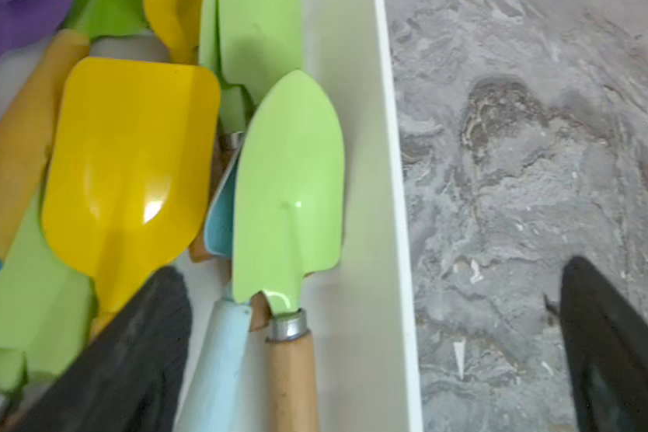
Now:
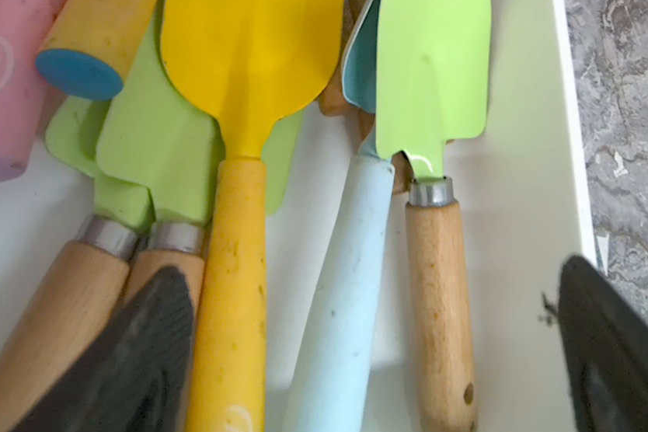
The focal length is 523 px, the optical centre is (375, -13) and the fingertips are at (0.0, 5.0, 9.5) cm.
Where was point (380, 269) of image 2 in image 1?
[232, 408]
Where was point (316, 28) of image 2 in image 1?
[188, 184]
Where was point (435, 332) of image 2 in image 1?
out of view
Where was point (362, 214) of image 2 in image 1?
[218, 357]
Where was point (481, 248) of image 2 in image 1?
[334, 372]
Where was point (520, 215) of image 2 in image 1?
[365, 341]
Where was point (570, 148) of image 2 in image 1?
[400, 285]
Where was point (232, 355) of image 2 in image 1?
out of view
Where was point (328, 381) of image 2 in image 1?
out of view
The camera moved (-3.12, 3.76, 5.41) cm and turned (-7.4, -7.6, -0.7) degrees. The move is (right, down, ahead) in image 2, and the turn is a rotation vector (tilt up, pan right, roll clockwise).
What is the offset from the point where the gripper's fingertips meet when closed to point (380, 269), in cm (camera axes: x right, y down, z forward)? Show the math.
Match in image 1: (232, 408)
Lens distortion: small
With the camera's turn undone = (232, 408) rotated by (7.4, 7.6, 0.7) degrees = (309, 297)
Disparity in x = 309 - 380 = -71 px
Pixels from centre = 309 - 375 = -66 px
Depth = (focal length * move right - pixels from centre * move ahead) / disparity = (523 * (-3.12) - (-66) * 5.41) / (-71) = (-1631.76 - (-357.06)) / (-71) = -1274.7 / (-71) = 18.0 cm
Right of the camera ~ 0.2 cm
Down from the camera ~ 9.1 cm
From the fingertips = (right, down, depth) - fingertips = (0.2, 9.1, 18.0) - (0.0, 5.0, 9.5) = (0.2, 4.1, 8.5) cm
If I closed now, would that point be between the fingertips? no
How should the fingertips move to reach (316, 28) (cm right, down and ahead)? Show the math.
Match in image 1: (188, 184)
Lens distortion: small, but non-square pixels can throw off triangulation
Estimated depth ~ 20.5 cm
Right of the camera = (x - centre x) * depth / focal length = (316 - 375) * 20.5 / 523 = -2.3 cm
Down from the camera = (y - centre y) * depth / focal length = (28 - (-13)) * 20.5 / 523 = 1.6 cm
From the fingertips = (right, down, depth) - fingertips = (-2.3, 1.6, 20.5) - (0.0, 5.0, 9.5) = (-2.3, -3.4, 11.0) cm
If I closed now, would that point be between the fingertips? no
